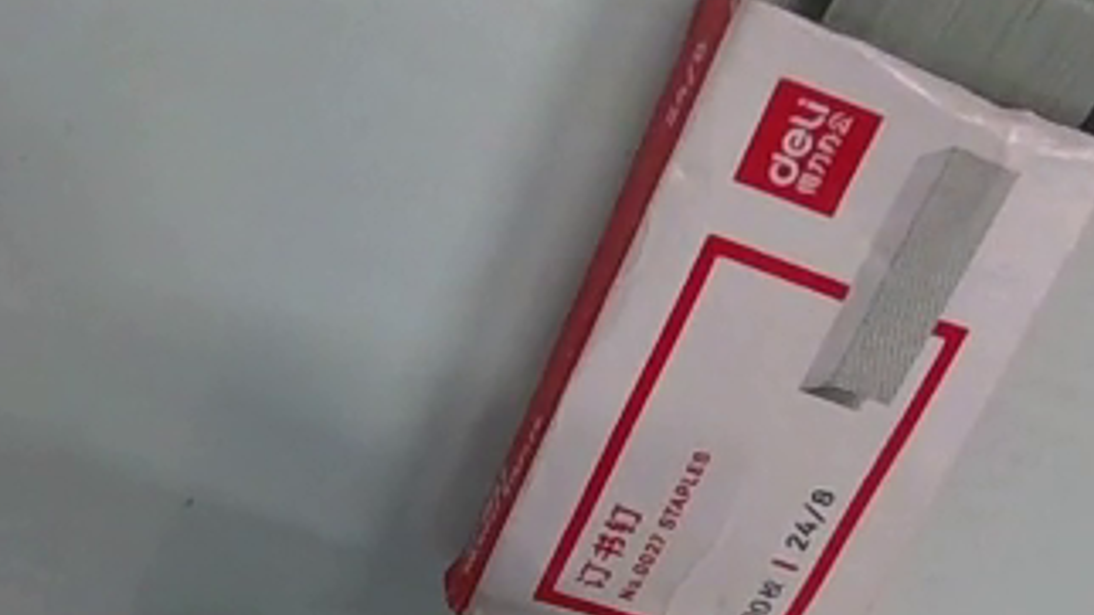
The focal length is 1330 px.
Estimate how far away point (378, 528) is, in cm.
14.2
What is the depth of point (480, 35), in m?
0.12
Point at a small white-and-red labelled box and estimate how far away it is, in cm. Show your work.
Pixel: (837, 239)
Edges: (682, 62), (1066, 257)
Size in pixels = √((1066 − 682)² + (257 − 62)²) = 431 px
Real size ≈ 3.9 cm
Depth = focal length × real size ÷ size in pixels = 1330 × 3.9 ÷ 431 = 12.0 cm
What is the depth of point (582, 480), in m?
0.13
